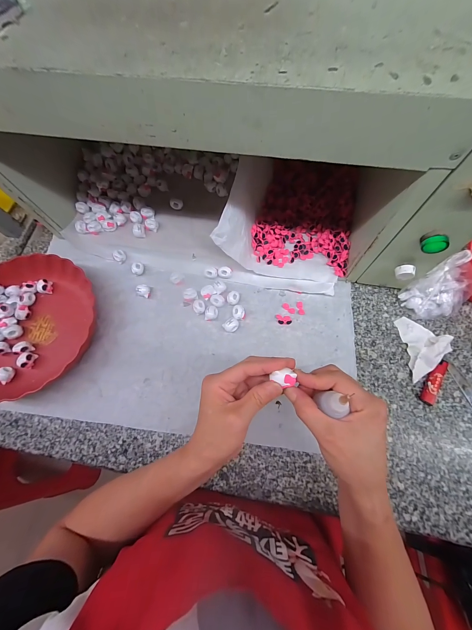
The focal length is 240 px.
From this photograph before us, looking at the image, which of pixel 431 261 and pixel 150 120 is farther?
pixel 431 261

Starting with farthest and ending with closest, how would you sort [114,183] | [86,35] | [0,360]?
[114,183] → [0,360] → [86,35]

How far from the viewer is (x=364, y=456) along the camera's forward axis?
202 mm

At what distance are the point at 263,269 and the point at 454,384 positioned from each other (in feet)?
1.166

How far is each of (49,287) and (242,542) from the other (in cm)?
49.8

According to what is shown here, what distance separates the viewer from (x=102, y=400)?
1.288 ft

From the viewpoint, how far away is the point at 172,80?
0.201 meters

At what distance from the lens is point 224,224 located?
380mm

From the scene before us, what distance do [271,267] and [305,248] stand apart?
70 mm

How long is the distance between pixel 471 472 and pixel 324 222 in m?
0.442

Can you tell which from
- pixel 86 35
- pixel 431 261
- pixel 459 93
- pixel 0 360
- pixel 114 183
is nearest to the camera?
pixel 459 93

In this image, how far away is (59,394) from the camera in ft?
1.311

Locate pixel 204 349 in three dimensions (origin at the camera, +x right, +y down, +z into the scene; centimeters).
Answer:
(-5.4, 5.7, 41.3)

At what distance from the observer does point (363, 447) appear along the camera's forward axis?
0.204m

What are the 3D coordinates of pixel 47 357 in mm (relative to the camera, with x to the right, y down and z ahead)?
(-329, 73, 428)

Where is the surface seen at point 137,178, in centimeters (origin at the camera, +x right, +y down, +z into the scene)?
(-20.6, -28.7, 50.9)

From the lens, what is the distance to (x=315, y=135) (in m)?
0.217

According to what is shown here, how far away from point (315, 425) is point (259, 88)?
28.5 centimetres

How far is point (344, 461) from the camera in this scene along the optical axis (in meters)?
0.204

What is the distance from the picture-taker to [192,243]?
0.466 m

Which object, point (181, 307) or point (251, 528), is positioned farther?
point (181, 307)

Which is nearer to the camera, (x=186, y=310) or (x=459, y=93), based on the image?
(x=459, y=93)

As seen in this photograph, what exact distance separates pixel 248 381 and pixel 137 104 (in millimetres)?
291
